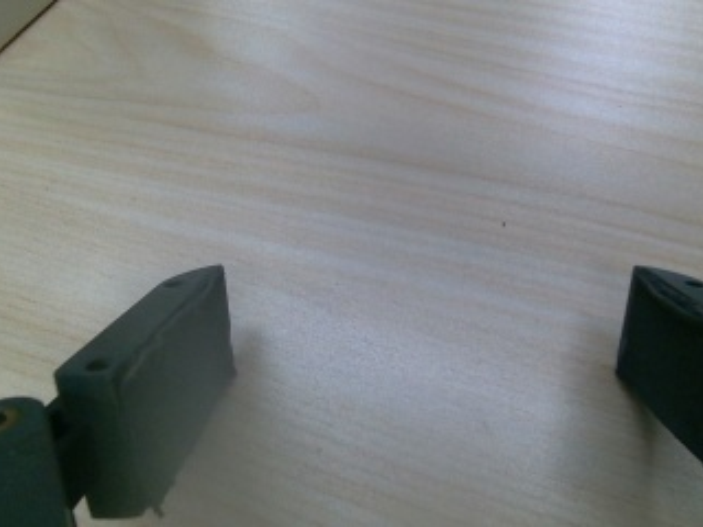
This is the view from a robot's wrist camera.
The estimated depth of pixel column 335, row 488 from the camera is 0.089 metres.
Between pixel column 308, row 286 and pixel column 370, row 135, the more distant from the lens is pixel column 370, row 135.
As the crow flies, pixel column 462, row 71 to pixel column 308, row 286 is 0.084 metres.
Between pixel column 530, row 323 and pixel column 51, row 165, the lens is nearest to pixel column 530, row 323.
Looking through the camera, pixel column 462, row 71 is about 0.143 metres away.
